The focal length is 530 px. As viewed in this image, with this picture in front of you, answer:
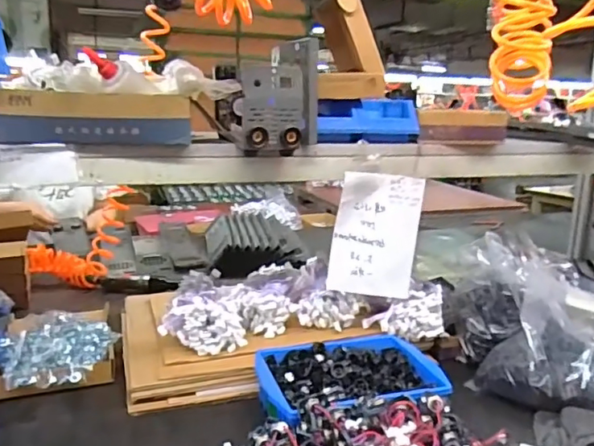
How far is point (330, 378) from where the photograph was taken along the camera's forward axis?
2.512 ft

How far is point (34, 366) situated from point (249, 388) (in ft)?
1.09

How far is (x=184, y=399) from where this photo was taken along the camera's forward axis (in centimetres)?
79.0

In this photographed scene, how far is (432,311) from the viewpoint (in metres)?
0.93

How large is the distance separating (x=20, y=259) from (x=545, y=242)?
2040 millimetres

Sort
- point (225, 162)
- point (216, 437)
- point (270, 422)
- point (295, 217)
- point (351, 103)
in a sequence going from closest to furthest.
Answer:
1. point (270, 422)
2. point (216, 437)
3. point (225, 162)
4. point (351, 103)
5. point (295, 217)

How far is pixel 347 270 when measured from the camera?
0.93 metres

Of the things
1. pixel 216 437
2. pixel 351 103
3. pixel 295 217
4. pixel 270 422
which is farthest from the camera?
pixel 295 217

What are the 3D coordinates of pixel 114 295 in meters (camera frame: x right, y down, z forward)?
(-0.437, 0.175, 1.269)

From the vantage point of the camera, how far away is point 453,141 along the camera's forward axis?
951 millimetres

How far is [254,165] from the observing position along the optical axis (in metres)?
0.84

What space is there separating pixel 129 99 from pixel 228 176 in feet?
0.61

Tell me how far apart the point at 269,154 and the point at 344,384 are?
36.0cm

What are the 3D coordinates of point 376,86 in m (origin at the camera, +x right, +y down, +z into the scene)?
(0.133, -0.229, 0.889)

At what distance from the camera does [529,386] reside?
79.3 centimetres

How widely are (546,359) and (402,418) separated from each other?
1.015 ft

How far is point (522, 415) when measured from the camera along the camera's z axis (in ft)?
2.61

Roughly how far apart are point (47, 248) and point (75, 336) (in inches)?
20.22

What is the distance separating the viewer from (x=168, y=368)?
32.31 inches

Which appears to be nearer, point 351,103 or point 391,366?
point 391,366

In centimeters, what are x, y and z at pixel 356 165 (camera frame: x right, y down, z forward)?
(9.8, -9.6, 88.1)

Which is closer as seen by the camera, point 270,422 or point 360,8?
point 270,422

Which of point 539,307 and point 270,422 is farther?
point 539,307
